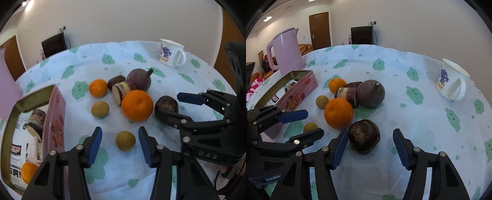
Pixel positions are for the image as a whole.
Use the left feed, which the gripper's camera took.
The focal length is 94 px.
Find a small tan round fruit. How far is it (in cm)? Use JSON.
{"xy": [125, 143], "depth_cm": 10.5}
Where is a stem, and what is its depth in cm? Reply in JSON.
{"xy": [149, 72], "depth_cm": 16.1}
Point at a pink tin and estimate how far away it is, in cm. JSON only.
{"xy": [53, 120], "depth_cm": 11.1}
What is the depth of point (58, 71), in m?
0.26
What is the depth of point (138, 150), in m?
0.12
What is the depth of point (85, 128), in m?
0.14
